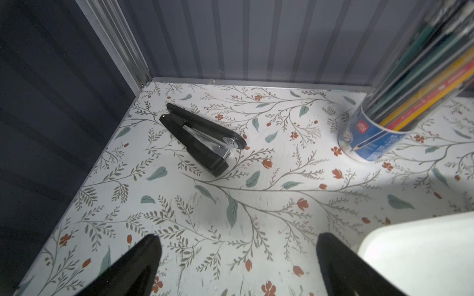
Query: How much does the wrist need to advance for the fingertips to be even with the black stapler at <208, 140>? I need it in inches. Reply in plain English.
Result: Approx. 7.1 inches.
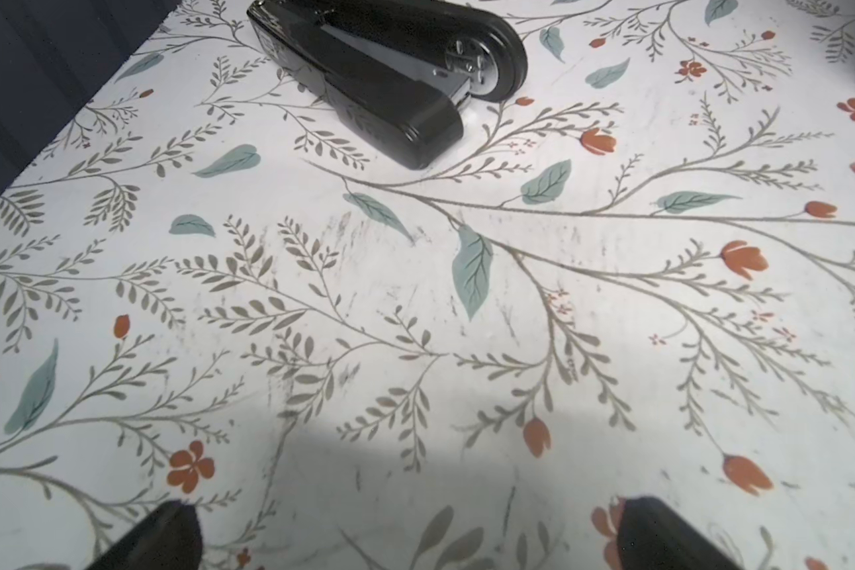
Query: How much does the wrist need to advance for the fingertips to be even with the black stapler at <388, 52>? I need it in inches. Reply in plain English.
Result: Approx. 7.2 inches.
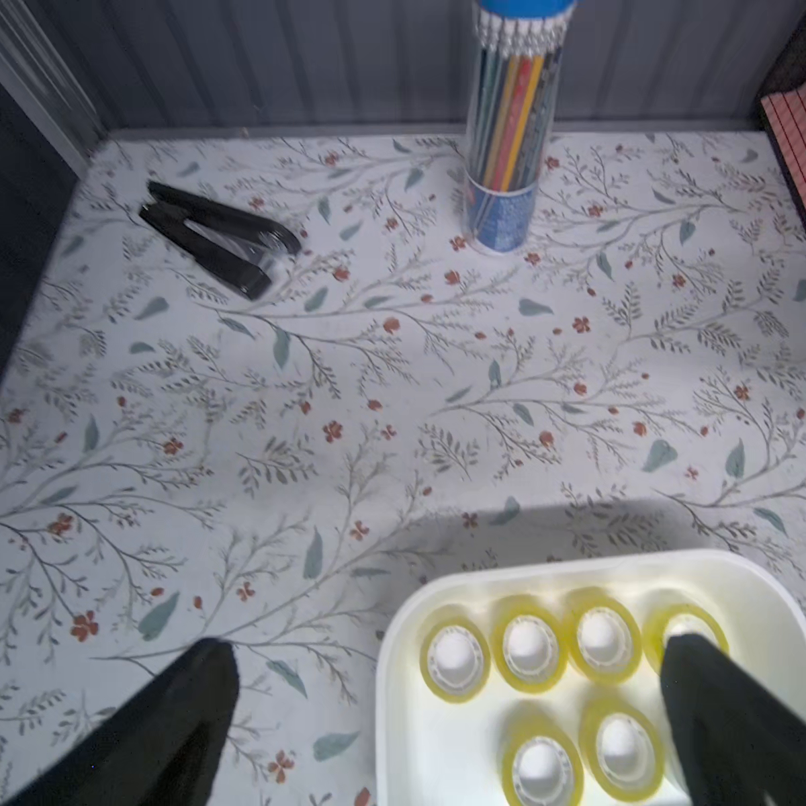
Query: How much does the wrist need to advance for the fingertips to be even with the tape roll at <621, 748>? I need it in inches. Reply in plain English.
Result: Approx. 4.0 inches.
